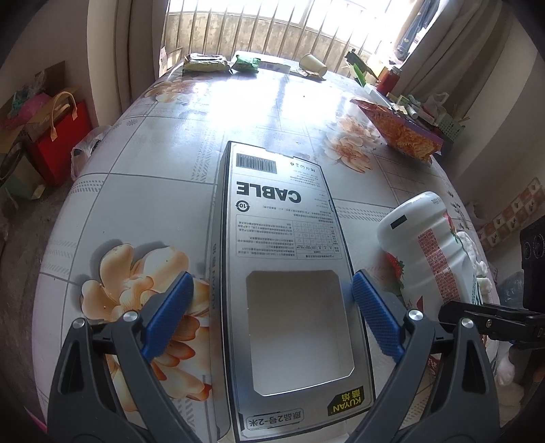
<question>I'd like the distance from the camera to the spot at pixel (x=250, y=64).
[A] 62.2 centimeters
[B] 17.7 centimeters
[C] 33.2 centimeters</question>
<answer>[C] 33.2 centimeters</answer>
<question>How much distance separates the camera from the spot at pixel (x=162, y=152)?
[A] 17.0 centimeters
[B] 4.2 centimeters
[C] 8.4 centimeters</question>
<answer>[A] 17.0 centimeters</answer>
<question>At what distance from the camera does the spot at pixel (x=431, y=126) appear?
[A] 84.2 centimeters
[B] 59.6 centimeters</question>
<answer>[A] 84.2 centimeters</answer>
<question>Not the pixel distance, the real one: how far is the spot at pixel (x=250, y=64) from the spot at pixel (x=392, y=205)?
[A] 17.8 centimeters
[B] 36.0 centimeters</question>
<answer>[B] 36.0 centimeters</answer>
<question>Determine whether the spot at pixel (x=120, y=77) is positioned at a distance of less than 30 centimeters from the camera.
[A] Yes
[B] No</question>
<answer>[B] No</answer>
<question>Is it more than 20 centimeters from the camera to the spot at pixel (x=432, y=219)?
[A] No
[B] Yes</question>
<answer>[A] No</answer>
